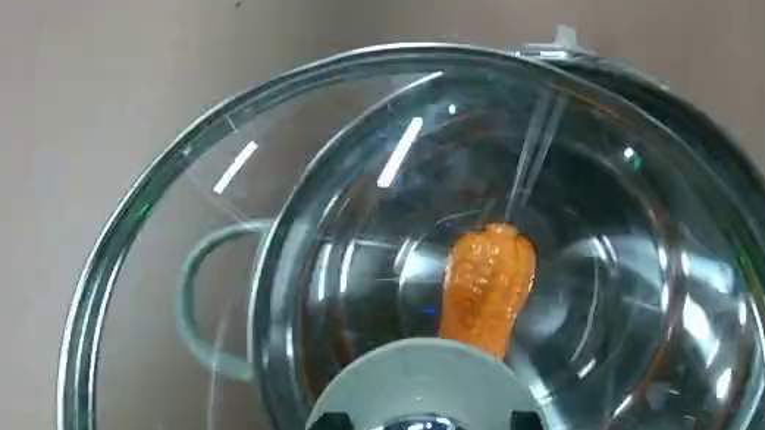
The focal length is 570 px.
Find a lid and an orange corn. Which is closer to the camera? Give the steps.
Lid: pixel (385, 194), depth ~ 25.1 cm
Orange corn: pixel (492, 260), depth ~ 27.7 cm
Compare the depths: 25.1 < 27.7
Closer to the camera: lid
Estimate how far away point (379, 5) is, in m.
0.34
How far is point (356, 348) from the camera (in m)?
0.27
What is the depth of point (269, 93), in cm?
18.8
